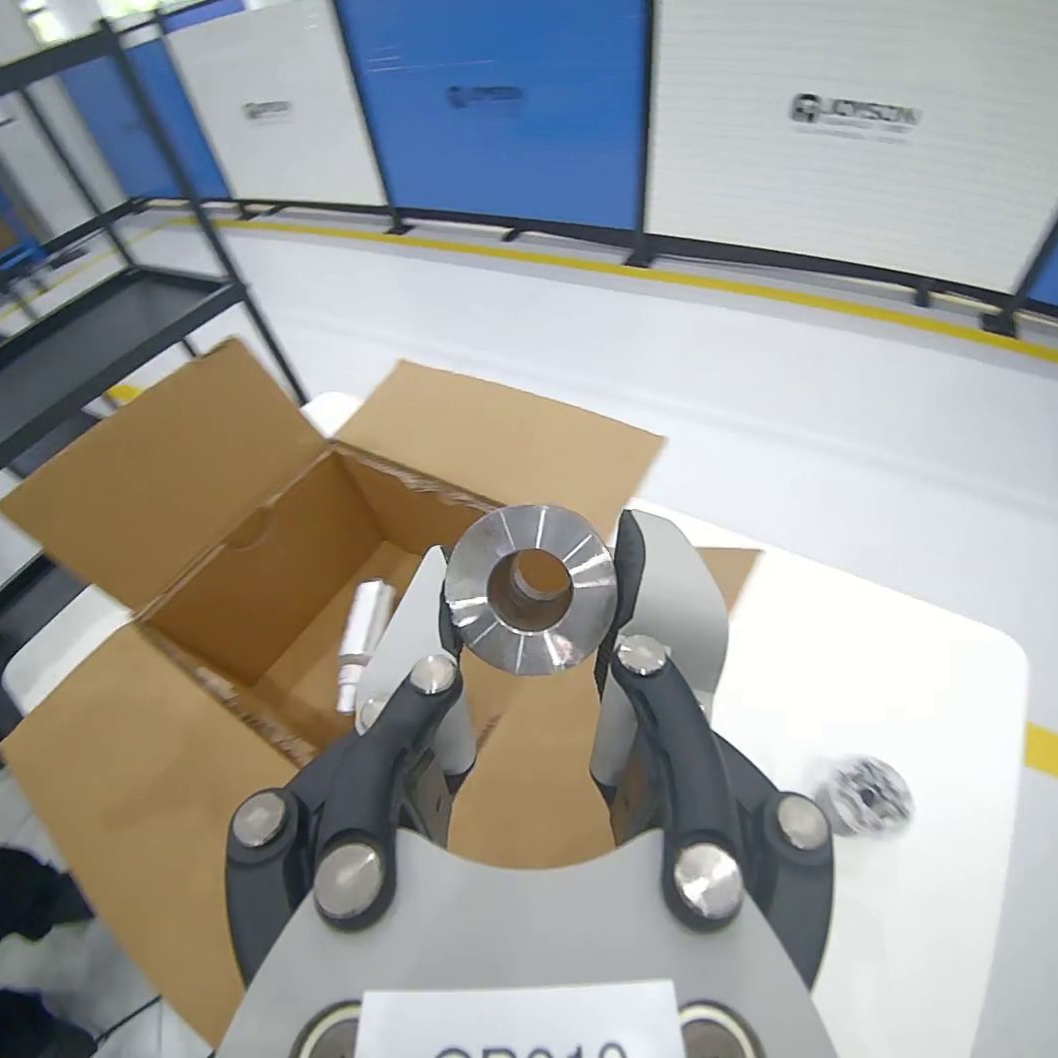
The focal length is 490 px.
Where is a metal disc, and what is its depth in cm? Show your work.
Pixel: (523, 629)
Edges: (444, 590), (616, 590)
Size in pixels = 616 − 444 = 172 px
Actual size ≈ 3.7 cm
Distance from the camera = focal length × actual size ÷ size in pixels = 490 × 3.7 ÷ 172 = 10.5 cm
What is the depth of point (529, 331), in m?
1.959
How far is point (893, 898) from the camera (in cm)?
34.2
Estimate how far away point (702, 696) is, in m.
0.088
